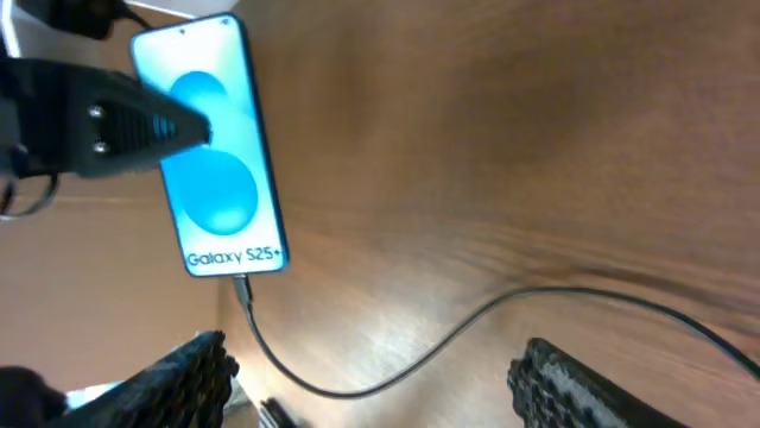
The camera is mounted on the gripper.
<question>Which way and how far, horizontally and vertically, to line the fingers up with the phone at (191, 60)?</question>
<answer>11.2 cm to the left, 5.9 cm up</answer>
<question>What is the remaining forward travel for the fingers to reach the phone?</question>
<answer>17.4 cm</answer>
